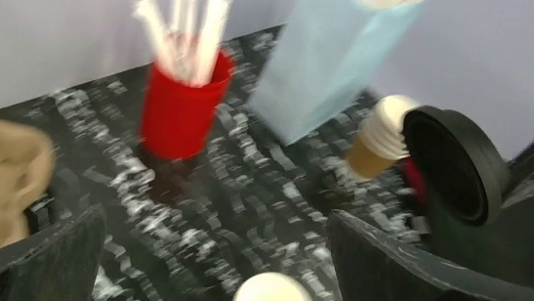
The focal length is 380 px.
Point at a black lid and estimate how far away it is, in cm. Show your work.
Position in the image: (457, 158)
Opposite edges: (416, 108), (498, 211)
Apparent size = √((498 − 416)² + (211 − 108)²) = 132 px
True size ≈ 8.1 cm
Depth = focal length × true size / apparent size = 380 × 8.1 / 132 = 23.3 cm
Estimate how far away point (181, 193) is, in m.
0.56
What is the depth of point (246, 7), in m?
0.78
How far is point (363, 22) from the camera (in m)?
0.49
